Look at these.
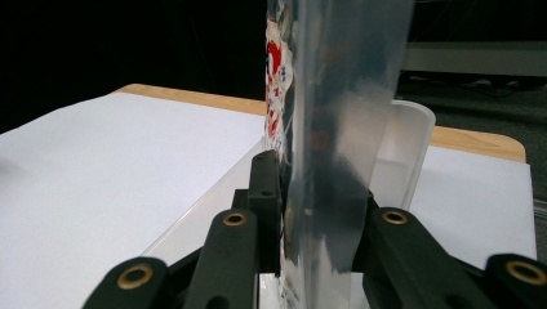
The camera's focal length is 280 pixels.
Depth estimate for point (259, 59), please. 159.8 cm.
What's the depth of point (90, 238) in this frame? 27.4 cm.
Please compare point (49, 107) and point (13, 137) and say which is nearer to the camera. Point (13, 137).
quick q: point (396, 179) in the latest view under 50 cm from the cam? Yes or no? Yes.
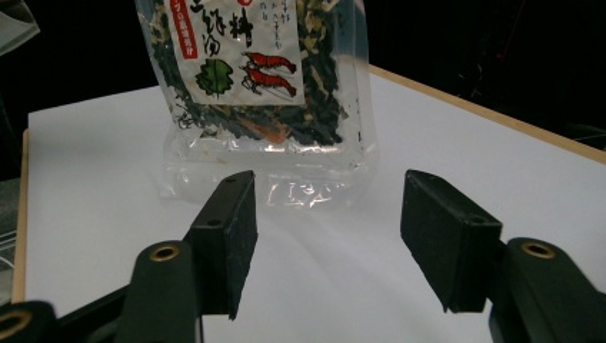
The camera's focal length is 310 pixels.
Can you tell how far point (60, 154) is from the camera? 35.2 cm.
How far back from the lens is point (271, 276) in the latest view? 22.4 cm.
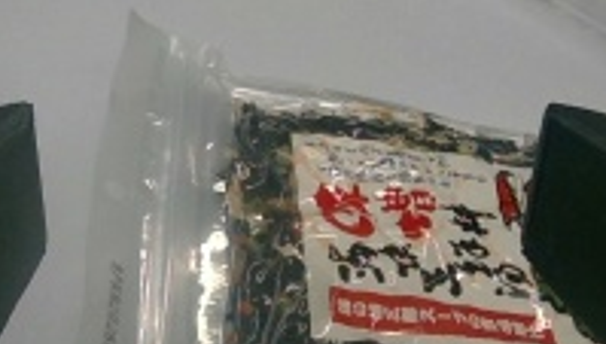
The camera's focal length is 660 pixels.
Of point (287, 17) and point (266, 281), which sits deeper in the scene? Point (287, 17).
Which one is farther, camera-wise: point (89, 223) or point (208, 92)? Point (208, 92).
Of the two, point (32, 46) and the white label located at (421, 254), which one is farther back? Point (32, 46).
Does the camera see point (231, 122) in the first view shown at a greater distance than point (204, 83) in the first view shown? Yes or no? No.
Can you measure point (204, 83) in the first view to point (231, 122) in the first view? 132.0 cm.
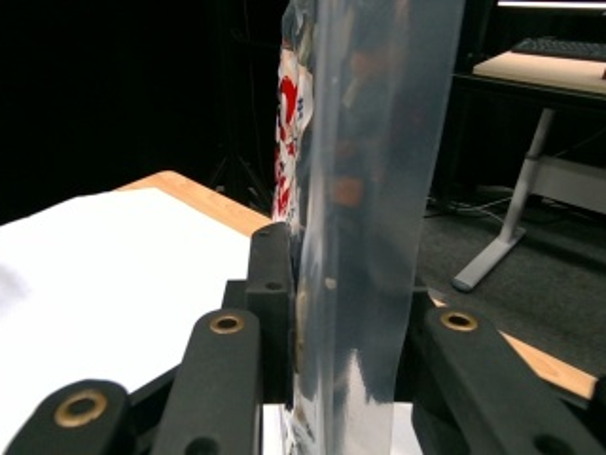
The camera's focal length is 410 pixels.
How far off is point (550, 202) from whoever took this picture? 192.8 cm.
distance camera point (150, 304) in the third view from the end 5.1 cm.
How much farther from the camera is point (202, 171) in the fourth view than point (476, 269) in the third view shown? 142.0 cm.
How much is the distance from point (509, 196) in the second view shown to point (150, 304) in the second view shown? 32.5 cm.
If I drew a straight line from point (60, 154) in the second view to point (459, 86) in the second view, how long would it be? 167.7 cm.
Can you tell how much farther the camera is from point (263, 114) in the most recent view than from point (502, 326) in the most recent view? 28.6 cm.
